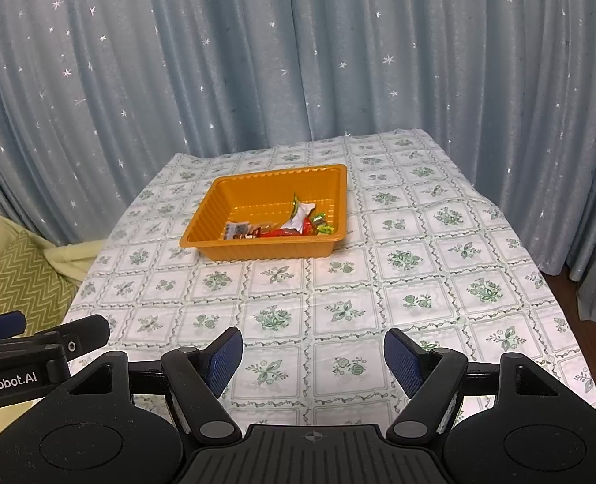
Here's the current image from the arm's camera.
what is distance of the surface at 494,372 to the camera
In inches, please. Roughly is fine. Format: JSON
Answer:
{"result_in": 3}
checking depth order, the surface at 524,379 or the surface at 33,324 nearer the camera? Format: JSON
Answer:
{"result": "surface at 524,379"}
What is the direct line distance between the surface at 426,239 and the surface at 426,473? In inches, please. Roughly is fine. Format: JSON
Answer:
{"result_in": 20}
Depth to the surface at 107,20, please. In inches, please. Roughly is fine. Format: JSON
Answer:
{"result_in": 28}
